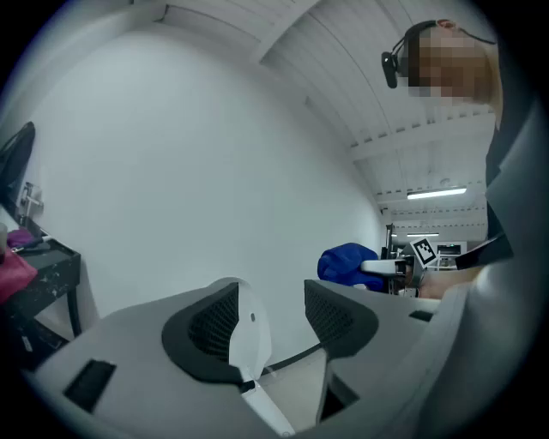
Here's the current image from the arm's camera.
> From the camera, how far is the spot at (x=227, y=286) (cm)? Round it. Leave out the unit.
9
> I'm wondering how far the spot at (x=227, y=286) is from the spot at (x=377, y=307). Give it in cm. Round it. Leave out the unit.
9
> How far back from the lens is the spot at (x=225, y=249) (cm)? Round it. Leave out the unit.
51
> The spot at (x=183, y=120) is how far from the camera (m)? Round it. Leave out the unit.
0.44
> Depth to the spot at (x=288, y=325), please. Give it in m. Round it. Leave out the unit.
0.64
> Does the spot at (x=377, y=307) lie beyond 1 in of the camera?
Yes
